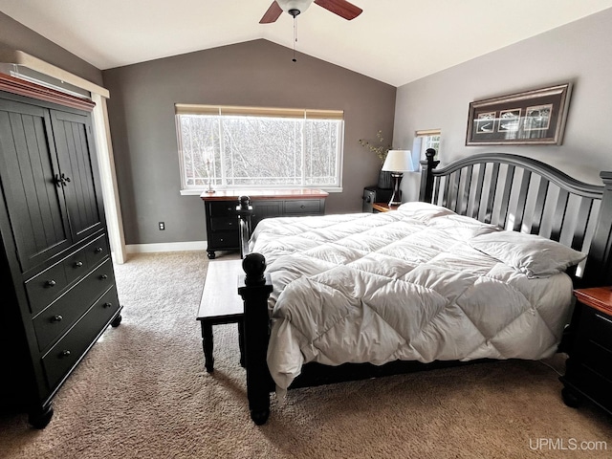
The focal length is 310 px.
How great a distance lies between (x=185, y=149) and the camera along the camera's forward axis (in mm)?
4180

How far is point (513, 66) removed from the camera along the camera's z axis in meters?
2.64

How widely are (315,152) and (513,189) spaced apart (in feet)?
8.73

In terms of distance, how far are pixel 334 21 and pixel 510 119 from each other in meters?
1.91

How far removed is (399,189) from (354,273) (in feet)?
10.1

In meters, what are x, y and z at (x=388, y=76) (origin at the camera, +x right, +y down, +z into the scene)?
(1.12, -2.09, 4.20)

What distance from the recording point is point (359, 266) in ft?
6.23

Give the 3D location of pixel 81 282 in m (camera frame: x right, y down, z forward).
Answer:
(-1.50, 0.35, 2.06)

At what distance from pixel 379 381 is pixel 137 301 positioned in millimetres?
2326

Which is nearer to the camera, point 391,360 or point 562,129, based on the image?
point 391,360

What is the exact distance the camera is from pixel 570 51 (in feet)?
7.16

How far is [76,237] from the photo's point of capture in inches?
80.0

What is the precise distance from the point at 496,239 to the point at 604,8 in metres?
1.59

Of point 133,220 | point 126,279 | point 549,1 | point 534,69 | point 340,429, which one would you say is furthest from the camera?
point 133,220

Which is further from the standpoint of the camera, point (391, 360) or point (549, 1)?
point (549, 1)

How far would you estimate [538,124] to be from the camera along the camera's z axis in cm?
240

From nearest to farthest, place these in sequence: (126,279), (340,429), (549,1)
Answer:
(340,429) → (549,1) → (126,279)

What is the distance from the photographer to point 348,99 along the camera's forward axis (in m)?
4.41

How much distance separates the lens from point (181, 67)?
12.7 feet

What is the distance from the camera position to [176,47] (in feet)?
11.7

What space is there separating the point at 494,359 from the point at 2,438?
267cm

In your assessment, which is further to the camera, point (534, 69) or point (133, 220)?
point (133, 220)

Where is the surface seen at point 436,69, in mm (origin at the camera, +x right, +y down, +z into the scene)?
(1504, -1846, 3559)
